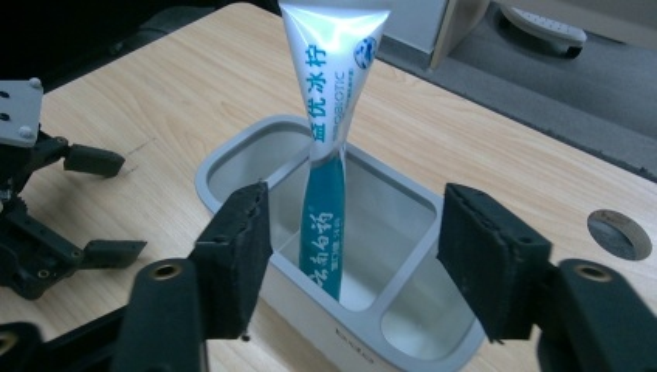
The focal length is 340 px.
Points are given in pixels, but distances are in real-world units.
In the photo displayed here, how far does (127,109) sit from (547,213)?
1.395 ft

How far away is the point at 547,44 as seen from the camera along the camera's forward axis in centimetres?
154.1

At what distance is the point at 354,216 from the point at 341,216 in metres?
0.040

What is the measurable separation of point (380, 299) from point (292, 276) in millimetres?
37

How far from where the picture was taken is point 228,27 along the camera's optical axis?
0.456m

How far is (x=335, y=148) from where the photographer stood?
14.8 cm

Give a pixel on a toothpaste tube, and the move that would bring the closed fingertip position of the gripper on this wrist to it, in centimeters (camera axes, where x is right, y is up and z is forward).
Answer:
(329, 146), offset (-0.8, 2.6, 3.3)

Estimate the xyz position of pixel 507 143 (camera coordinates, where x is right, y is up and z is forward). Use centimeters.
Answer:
(18.7, 4.5, 34.7)

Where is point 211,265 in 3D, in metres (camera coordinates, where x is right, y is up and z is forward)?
(-0.023, -0.016, 0.067)

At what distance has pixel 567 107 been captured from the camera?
1.282 metres

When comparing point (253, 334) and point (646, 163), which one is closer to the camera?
point (253, 334)

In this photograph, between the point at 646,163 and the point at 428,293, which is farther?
the point at 646,163

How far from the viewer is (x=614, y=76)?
4.624ft

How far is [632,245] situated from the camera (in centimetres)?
28.9

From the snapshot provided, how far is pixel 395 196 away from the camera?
17.8 centimetres

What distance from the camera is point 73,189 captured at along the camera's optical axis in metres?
0.292

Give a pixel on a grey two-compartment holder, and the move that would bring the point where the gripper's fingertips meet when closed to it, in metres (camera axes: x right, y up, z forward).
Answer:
(233,158), offset (-0.061, 0.024, 0.075)

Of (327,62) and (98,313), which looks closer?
(327,62)

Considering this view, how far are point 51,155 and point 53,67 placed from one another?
1.208 meters
